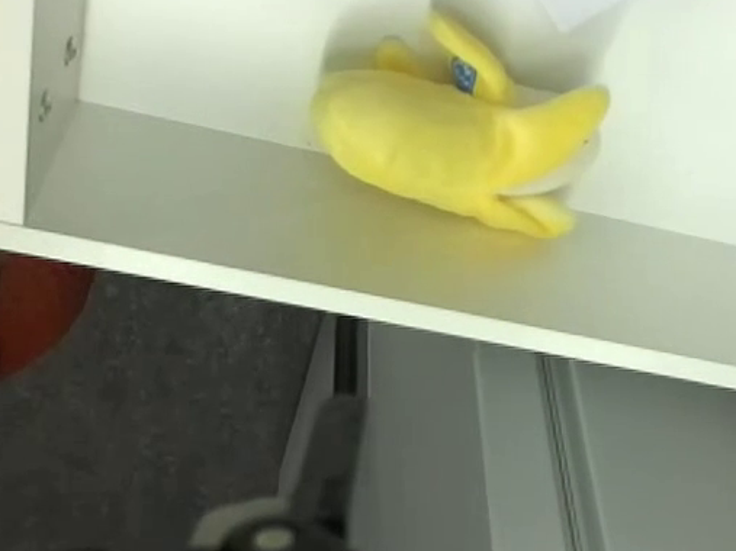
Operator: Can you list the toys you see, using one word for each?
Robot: Banana
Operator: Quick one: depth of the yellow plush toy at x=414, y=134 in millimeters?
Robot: The yellow plush toy at x=414, y=134 is at a depth of 440 millimetres.
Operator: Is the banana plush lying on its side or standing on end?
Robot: Lying on its side
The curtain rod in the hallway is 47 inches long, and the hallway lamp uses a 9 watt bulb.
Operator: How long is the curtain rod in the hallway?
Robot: 47 inches
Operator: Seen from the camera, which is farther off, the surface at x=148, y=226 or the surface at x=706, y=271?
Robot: Between the surface at x=706, y=271 and the surface at x=148, y=226, the one that lies farther from the camera is the surface at x=706, y=271.
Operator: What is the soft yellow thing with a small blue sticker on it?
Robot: A banana plush toy
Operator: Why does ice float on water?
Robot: Ice floats because it is less dense than liquid water.
